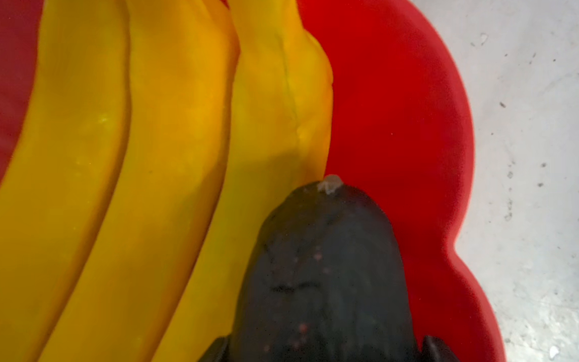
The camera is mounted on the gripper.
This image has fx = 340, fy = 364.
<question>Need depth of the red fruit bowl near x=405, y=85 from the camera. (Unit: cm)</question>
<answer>9.4 centimeters</answer>
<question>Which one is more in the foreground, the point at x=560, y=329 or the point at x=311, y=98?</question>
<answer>The point at x=311, y=98</answer>
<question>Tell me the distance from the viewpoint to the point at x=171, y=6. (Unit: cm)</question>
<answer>9.0 centimeters</answer>
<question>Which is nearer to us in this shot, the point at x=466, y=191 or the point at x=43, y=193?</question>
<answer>The point at x=466, y=191</answer>
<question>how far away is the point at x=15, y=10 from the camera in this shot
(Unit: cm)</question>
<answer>13.4 centimeters</answer>
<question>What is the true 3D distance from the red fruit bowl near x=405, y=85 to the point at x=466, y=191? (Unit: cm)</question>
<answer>3.2 centimeters</answer>
